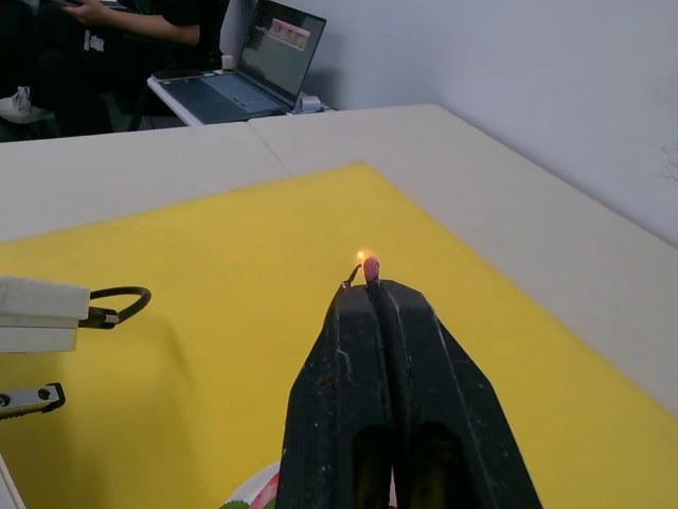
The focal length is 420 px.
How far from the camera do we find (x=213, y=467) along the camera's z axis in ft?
0.772

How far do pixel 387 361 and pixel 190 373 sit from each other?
24.0cm

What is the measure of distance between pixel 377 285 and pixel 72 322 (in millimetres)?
142

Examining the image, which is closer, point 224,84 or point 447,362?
point 447,362

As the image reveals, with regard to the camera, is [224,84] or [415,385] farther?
[224,84]

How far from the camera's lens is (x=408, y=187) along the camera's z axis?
1.726ft

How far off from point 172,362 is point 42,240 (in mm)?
182

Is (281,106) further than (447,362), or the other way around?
(281,106)

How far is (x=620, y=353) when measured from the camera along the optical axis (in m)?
0.357

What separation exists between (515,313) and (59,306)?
1.147ft

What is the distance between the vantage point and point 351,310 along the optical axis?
0.253ft

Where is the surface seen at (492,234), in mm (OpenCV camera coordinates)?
(173, -19, 472)

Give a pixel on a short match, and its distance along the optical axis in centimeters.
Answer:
(367, 270), 10.6 centimeters

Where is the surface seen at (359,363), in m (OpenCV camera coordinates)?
(0.003, 0.018, 0.066)

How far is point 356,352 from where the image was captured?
0.221ft

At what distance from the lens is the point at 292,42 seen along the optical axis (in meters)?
0.988

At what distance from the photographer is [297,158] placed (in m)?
0.534

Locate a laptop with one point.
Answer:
(266,54)

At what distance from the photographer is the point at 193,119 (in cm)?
90.4
